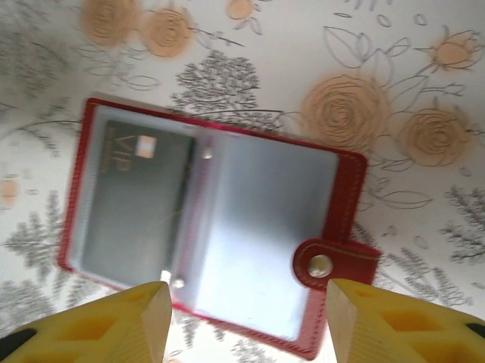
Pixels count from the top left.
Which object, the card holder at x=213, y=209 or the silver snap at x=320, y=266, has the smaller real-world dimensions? the silver snap
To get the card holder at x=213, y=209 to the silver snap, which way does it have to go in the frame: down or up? down
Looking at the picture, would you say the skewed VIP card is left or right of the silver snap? left
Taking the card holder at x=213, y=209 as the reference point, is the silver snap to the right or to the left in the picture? right
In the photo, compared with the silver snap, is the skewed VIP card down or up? up
